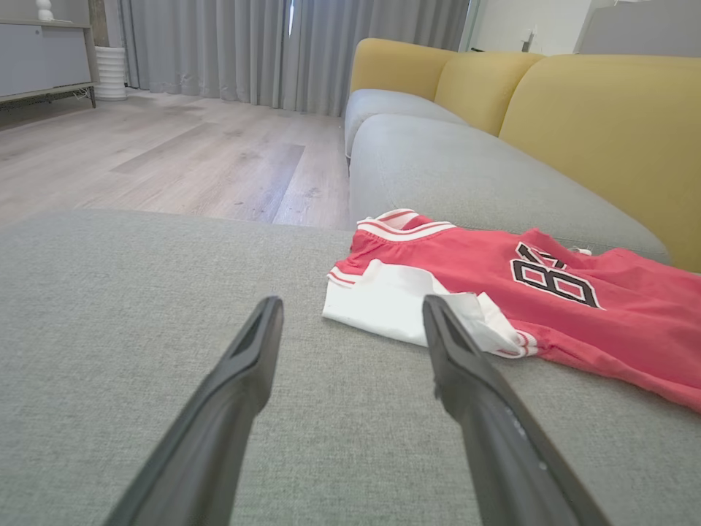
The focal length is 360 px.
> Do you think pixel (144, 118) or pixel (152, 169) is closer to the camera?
Pixel (152, 169)
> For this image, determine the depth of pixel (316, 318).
24.9 cm
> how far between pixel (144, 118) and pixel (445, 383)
279.6 cm
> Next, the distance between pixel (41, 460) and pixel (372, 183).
72.7 cm
